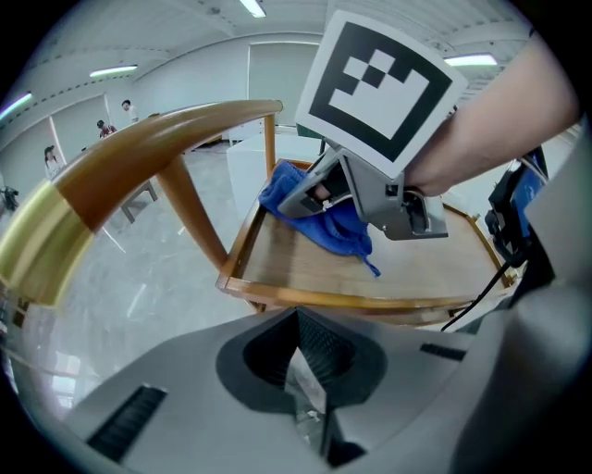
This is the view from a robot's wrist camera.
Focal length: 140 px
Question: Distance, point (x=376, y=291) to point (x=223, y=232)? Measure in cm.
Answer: 112.4 cm

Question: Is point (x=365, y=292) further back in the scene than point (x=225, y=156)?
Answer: no

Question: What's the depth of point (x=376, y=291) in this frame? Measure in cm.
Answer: 13.9 cm

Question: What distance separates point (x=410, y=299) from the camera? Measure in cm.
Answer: 11.8 cm

